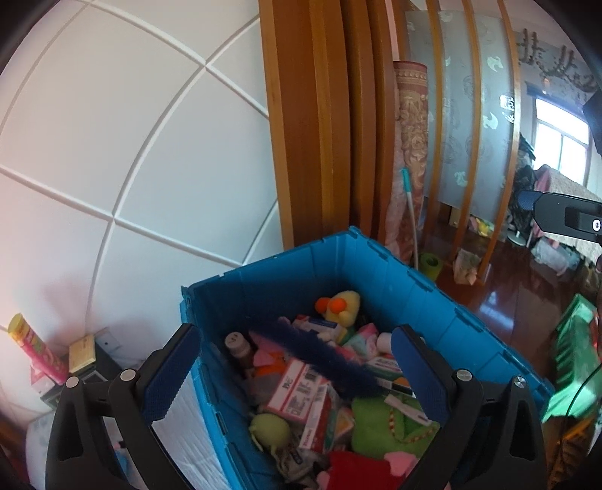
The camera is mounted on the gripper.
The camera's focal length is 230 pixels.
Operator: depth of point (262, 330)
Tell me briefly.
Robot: Approximately 0.455 m.
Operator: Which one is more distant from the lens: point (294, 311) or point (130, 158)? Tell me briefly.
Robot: Point (294, 311) is more distant.
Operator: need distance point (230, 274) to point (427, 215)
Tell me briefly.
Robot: Around 1.210 m.
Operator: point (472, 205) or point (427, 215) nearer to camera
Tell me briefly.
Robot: Point (472, 205) is nearer the lens.
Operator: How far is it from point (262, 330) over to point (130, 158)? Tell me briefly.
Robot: Estimated: 0.479 m.
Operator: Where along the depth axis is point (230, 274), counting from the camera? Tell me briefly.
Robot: 0.447 m or so.
